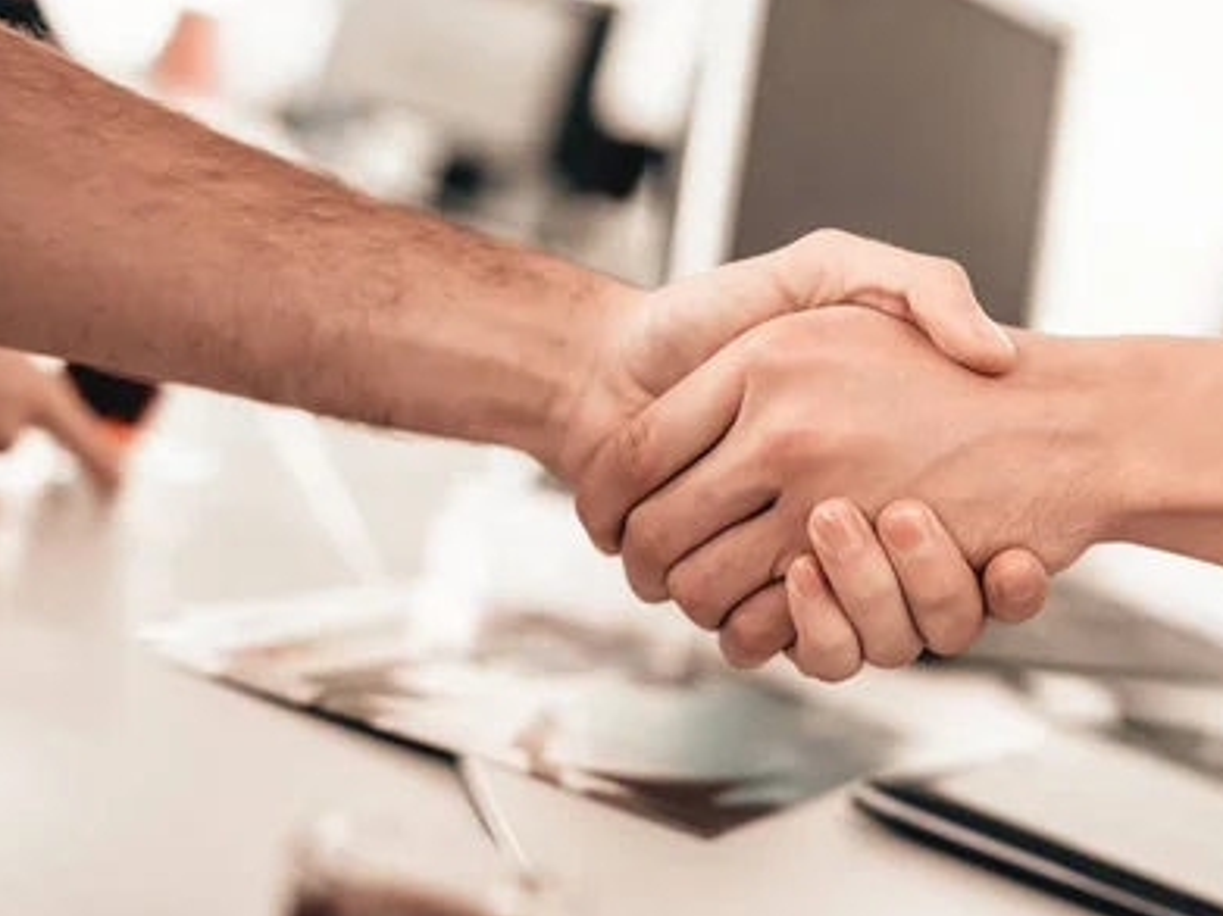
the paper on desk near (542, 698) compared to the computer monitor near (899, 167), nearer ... the paper on desk
